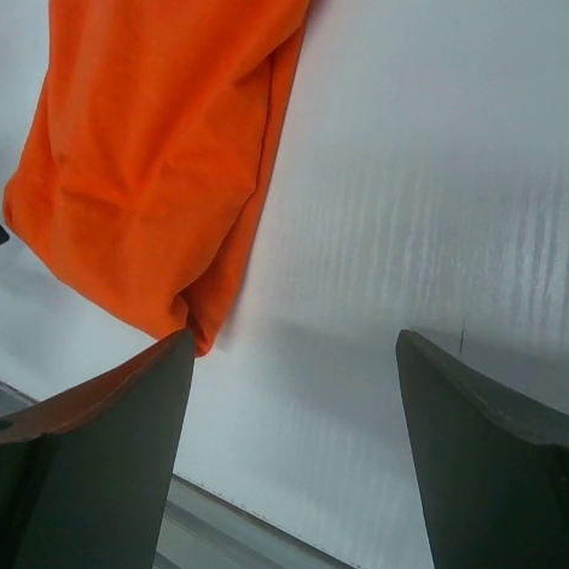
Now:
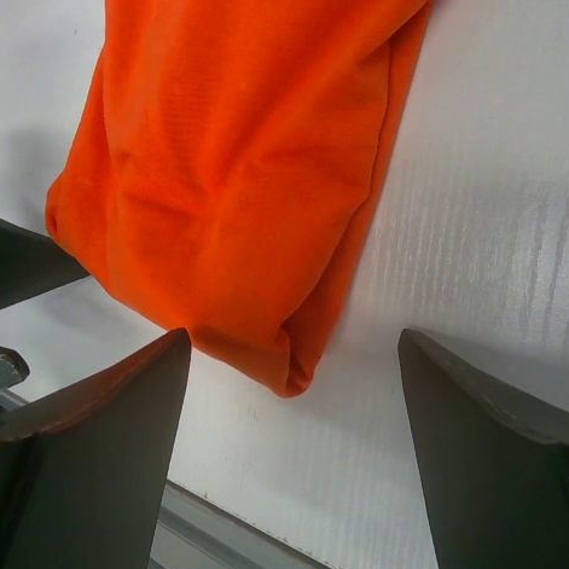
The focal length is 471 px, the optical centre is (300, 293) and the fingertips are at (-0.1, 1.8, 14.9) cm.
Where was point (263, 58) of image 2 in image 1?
[169, 76]
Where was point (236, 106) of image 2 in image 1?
[150, 116]
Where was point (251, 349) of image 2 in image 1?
[161, 319]
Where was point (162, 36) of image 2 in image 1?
[91, 56]
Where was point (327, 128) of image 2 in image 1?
[220, 135]
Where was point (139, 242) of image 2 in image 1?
[75, 231]
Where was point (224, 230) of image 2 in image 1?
[143, 220]
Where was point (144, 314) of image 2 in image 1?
[80, 292]
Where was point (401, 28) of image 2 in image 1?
[274, 51]
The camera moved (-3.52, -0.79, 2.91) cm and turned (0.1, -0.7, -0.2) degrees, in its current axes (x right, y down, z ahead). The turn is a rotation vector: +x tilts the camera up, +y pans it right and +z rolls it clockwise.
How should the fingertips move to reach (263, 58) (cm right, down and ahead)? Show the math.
Match in image 1: (169, 76)
Lens distortion: small
Without the rotation = (169, 76) rotated by (-0.1, 0.7, 0.2) degrees = (176, 77)
Shift in x = 176 - 263 = -87 px
Pixels from centre = 176 - 300 = -124 px
Depth = (focal length · move right - pixels from centre · move ahead) / shift = (471 · (-3.52) - (-124) · 2.91) / (-87) = (-1657.92 - (-360.84)) / (-87) = -1297.08 / (-87) = 14.9 cm
Right of the camera = (x - centre x) · depth / focal length = (263 - 300) · 14.9 / 471 = -1.2 cm
Down from the camera = (y - centre y) · depth / focal length = (58 - 293) · 14.9 / 471 = -7.4 cm
From the fingertips = (right, down, depth) - fingertips = (-1.2, -7.4, 14.9) - (-0.1, 1.8, 14.9) = (-1.1, -9.2, 0.0) cm
Between the fingers? no
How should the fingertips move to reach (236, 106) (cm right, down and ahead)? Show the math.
Match in image 1: (150, 116)
Lens distortion: small
Without the rotation = (150, 116) rotated by (-0.1, 0.7, 0.2) degrees = (157, 117)
Shift in x = 157 - 236 = -79 px
Pixels from centre = 157 - 300 = -143 px
Depth = (focal length · move right - pixels from centre · move ahead) / shift = (471 · (-3.52) - (-143) · 2.91) / (-79) = (-1657.92 - (-416.13)) / (-79) = -1241.79 / (-79) = 15.7 cm
Right of the camera = (x - centre x) · depth / focal length = (236 - 300) · 15.7 / 471 = -2.1 cm
Down from the camera = (y - centre y) · depth / focal length = (106 - 293) · 15.7 / 471 = -6.2 cm
From the fingertips = (right, down, depth) - fingertips = (-2.1, -6.2, 15.7) - (-0.1, 1.8, 14.9) = (-2.0, -8.0, 0.8) cm
Between the fingers? no
